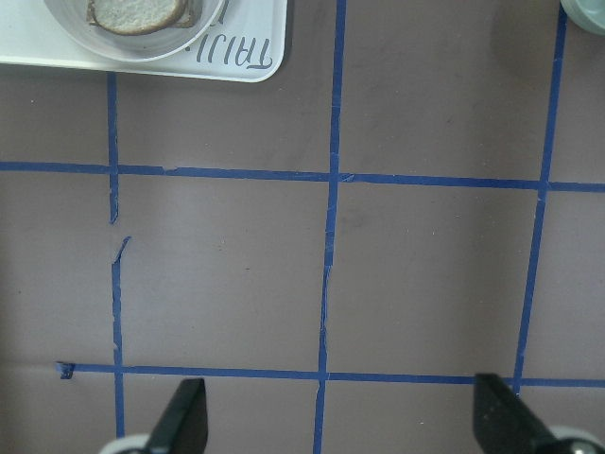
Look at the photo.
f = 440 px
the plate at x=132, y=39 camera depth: 18.1 inches
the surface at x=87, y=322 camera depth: 20.2 inches
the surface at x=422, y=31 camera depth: 18.3 inches
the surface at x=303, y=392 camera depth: 21.0 inches
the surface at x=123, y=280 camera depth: 19.8 inches
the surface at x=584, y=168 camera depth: 19.3 inches
